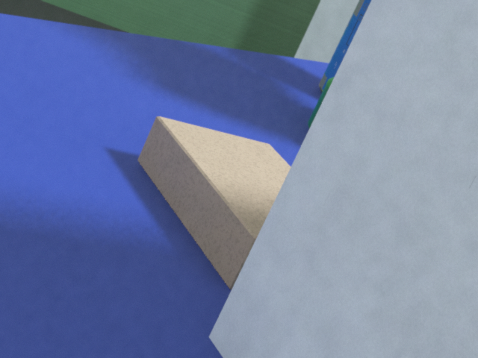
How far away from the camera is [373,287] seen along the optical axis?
0.974ft

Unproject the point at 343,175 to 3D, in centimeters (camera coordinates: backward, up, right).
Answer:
(-31.5, 0.1, 3.1)

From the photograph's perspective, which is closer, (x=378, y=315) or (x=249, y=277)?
(x=378, y=315)

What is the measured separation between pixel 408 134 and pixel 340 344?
6.2cm

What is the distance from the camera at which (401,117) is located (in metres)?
0.30

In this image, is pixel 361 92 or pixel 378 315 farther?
pixel 361 92

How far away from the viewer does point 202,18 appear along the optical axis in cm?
369.8

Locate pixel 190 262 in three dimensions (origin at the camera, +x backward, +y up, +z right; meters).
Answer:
(-0.406, -0.032, -0.018)

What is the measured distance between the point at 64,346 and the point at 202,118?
0.910ft

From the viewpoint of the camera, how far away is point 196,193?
0.43 m

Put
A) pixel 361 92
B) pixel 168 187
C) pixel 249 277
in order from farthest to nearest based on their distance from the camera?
1. pixel 168 187
2. pixel 249 277
3. pixel 361 92

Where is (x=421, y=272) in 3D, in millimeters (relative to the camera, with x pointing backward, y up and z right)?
(-283, -25, 48)

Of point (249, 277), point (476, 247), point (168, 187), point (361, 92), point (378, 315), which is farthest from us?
point (168, 187)

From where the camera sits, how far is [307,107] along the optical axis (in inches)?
27.56

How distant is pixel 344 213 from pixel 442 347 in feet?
0.18

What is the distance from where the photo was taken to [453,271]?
27.4cm

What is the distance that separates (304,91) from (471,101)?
460 mm

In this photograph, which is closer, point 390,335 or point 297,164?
point 390,335

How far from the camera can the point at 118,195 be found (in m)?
0.43

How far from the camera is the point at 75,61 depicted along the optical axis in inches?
22.66

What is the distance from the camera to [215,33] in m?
3.73

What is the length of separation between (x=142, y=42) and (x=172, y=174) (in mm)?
241

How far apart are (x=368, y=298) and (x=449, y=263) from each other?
0.102 ft
